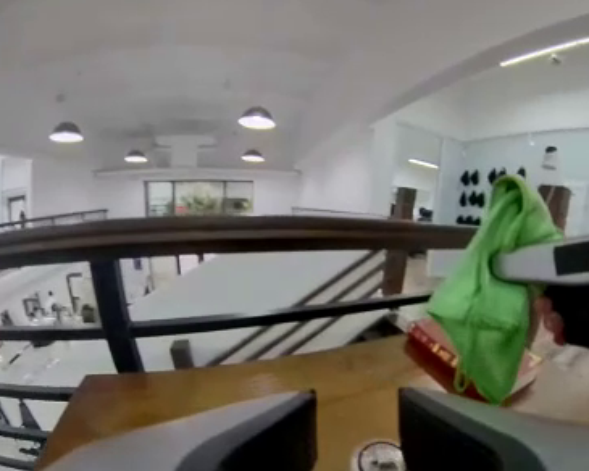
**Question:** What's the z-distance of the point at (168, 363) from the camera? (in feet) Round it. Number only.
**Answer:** 6

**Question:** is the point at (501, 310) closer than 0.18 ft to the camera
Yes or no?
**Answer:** no

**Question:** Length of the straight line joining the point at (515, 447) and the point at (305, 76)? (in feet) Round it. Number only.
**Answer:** 16

